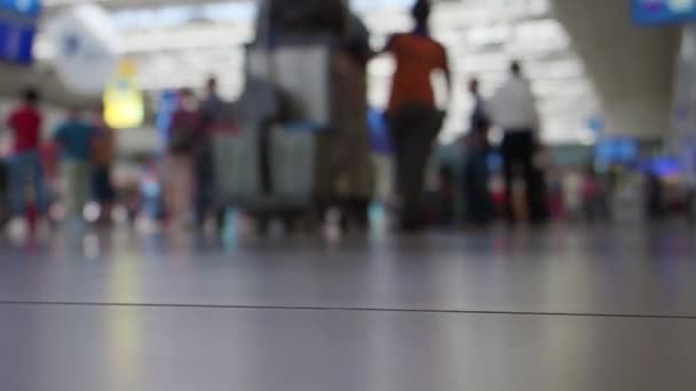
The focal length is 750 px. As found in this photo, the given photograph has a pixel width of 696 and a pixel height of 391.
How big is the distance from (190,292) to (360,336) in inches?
27.3

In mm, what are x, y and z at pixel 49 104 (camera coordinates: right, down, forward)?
(-10792, -3294, 26984)

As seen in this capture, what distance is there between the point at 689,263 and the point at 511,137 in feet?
16.8

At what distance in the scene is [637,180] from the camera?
19.1 metres

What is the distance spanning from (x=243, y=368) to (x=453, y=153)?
9.11 metres

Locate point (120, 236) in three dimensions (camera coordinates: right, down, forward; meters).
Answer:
(-1.82, 0.32, 5.96)

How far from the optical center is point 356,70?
21.4 ft

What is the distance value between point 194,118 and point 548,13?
12.6 meters

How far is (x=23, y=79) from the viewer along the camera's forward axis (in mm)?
23281

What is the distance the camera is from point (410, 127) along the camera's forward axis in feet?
17.6

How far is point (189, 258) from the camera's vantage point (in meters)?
2.78

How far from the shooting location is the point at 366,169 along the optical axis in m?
6.80

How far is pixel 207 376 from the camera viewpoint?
72 centimetres

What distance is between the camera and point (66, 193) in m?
8.22

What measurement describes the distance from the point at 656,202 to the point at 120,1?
44.8ft

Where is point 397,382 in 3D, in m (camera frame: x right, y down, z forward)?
(0.05, 0.18, 0.70)

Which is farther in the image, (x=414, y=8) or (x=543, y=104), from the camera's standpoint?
(x=543, y=104)

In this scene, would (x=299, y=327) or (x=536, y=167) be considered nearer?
(x=299, y=327)

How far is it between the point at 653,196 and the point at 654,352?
19.3 meters

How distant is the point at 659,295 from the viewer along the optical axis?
1.46m

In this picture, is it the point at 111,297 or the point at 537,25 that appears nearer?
the point at 111,297

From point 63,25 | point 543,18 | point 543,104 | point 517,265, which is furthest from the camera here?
point 543,104

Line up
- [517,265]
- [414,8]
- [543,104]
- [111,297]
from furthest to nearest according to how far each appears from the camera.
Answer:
[543,104] → [414,8] → [517,265] → [111,297]
